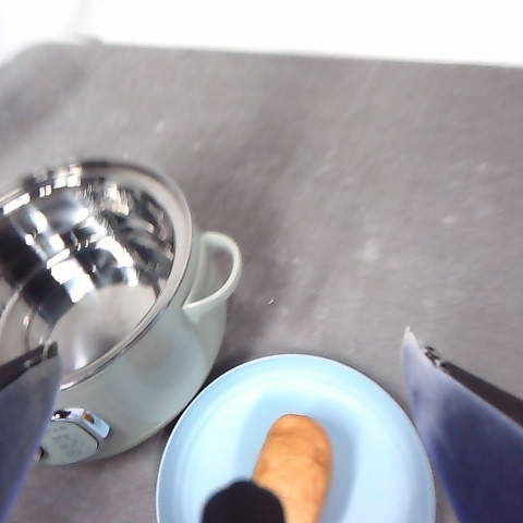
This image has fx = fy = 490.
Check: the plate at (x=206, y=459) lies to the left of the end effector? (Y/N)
Y
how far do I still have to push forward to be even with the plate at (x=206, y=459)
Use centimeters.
About 19.6 cm
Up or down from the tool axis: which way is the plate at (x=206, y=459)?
Down
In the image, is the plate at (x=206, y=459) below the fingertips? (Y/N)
Y
